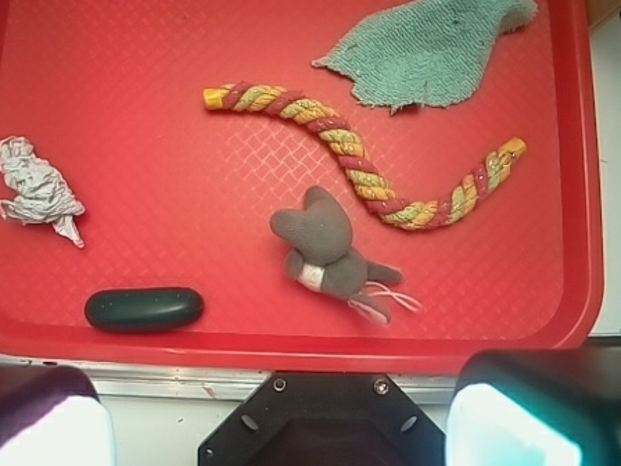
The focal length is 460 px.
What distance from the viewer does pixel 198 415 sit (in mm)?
284

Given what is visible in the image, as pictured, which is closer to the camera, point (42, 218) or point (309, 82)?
point (42, 218)

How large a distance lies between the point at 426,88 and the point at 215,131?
142 millimetres

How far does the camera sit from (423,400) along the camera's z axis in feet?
0.964

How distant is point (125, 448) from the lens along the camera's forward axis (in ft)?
0.913

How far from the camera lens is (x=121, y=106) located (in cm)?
29.6

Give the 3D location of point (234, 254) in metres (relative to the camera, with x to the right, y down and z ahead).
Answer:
(-0.048, 0.014, 0.292)

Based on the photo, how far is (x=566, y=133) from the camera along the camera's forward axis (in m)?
0.312

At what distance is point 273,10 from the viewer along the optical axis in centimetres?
31.0

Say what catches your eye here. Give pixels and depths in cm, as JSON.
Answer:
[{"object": "white paper", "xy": [36, 190], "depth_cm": 25.5}]

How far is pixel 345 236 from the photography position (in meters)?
0.261

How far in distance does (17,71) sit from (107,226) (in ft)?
0.431

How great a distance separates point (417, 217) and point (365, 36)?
12.5 cm

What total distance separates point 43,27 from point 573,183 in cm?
37.7

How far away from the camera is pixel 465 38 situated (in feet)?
0.998

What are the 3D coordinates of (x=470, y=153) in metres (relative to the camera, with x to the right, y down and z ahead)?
(0.106, -0.052, 0.309)

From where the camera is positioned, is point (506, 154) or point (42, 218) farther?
point (506, 154)
